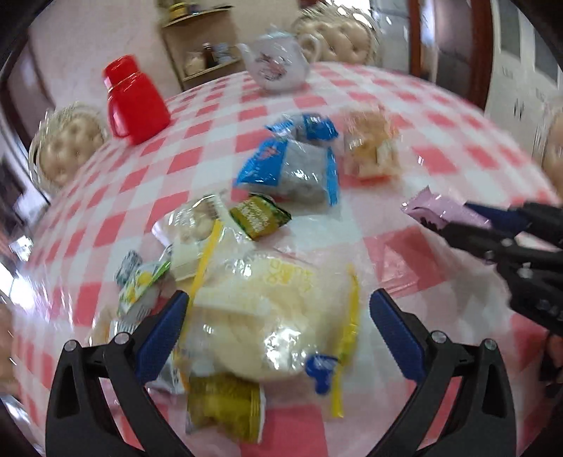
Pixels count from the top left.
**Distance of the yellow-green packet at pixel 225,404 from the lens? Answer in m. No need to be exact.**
0.08 metres.

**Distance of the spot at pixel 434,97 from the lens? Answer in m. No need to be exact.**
0.34 metres.

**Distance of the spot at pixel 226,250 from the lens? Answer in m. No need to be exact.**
0.13 metres.

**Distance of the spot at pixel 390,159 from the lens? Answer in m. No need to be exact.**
0.18 metres.

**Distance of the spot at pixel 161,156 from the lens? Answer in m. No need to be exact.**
0.33 metres.

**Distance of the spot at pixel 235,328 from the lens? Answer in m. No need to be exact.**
0.10 metres.

